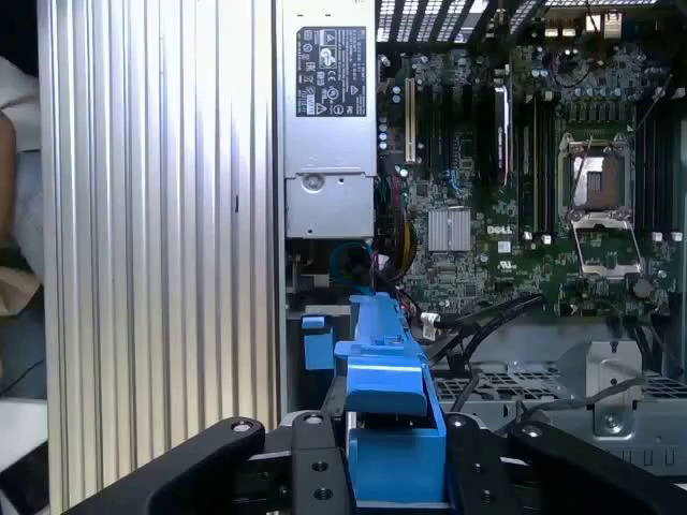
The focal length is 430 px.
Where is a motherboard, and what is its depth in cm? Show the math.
Location: (554, 201)
Endpoints: (528, 46), (531, 292)
Size in pixels = √((531 − 528)² + (292 − 46)²) = 246 px
True size ≈ 25.3 cm
Distance from the camera = focal length × true size ÷ size in pixels = 430 × 25.3 ÷ 246 = 44.2 cm
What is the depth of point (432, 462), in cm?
10.0
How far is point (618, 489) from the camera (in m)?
0.08
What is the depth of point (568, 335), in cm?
46.2
